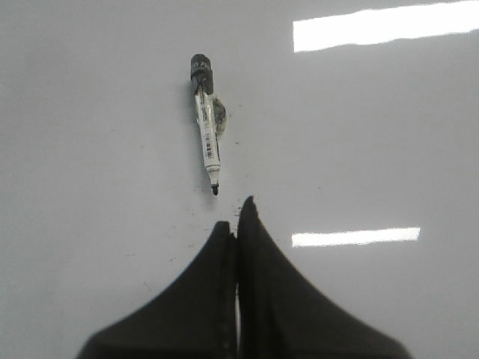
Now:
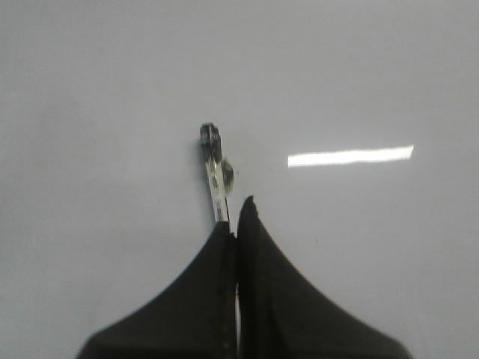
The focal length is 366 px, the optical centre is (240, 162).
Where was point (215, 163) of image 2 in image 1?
[206, 94]
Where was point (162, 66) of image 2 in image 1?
[157, 16]
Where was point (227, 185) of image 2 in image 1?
[218, 124]
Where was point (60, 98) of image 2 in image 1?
[51, 46]
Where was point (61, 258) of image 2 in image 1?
[27, 209]
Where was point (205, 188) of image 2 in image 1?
[194, 131]
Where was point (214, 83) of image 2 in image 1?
[208, 30]
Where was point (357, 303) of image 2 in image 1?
[370, 257]
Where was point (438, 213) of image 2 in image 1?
[455, 153]
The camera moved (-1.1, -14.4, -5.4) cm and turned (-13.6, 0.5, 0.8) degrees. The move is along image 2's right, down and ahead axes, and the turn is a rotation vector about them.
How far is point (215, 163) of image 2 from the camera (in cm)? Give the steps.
Match in image 1: (206, 94)
Lens distortion: small
Without the rotation = (206, 94) rotated by (13.6, -0.5, -0.8) degrees = (198, -1)
Shift in y = -1 - 163 = -164 px
Pixels from centre = -1 - 162 = -163 px
Depth = (focal length · move down - pixels from centre · move ahead) / shift = (366 · (-14.4) - (-163) · (-5.4)) / (-164) = (-5270.4 - 880.2) / (-164) = -6150.6 / (-164) = 37.5 cm
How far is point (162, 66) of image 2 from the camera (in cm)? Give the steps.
Match in image 1: (157, 16)
Lens distortion: small
Without the rotation = (157, 16) rotated by (13.6, -0.5, -0.8) degrees = (139, -97)
Shift in y = -97 - 66 = -163 px
Pixels from centre = -97 - 162 = -259 px
Depth = (focal length · move down - pixels from centre · move ahead) / shift = (366 · (-14.4) - (-259) · (-5.4)) / (-163) = (-5270.4 - 1398.6) / (-163) = -6669 / (-163) = 40.9 cm
